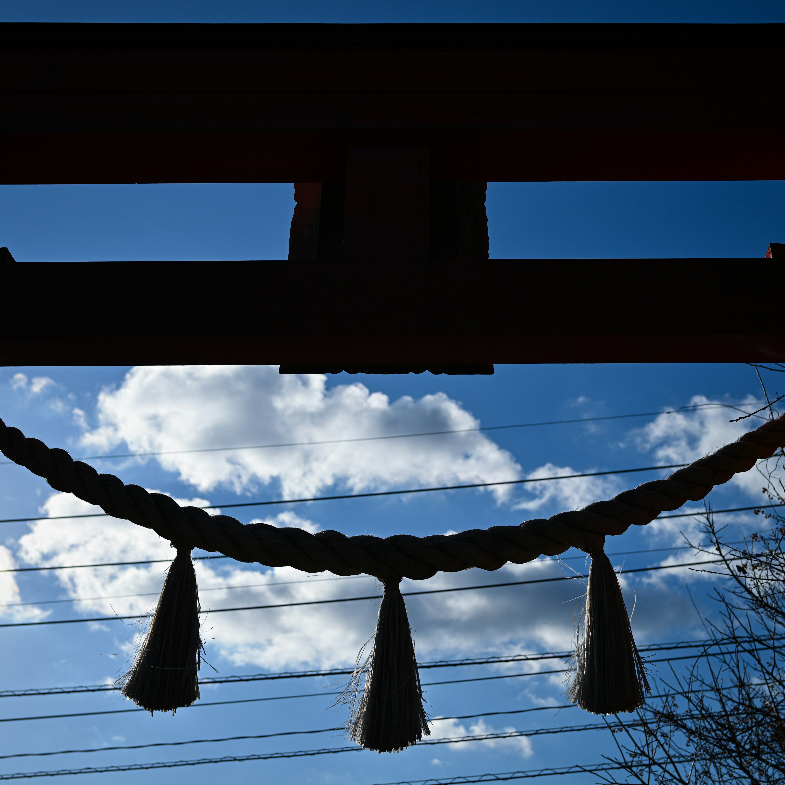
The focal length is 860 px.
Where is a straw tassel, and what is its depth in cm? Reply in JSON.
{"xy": [387, 684], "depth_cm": 230.8}
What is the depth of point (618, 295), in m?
2.255
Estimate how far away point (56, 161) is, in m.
2.673
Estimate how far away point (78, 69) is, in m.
2.610
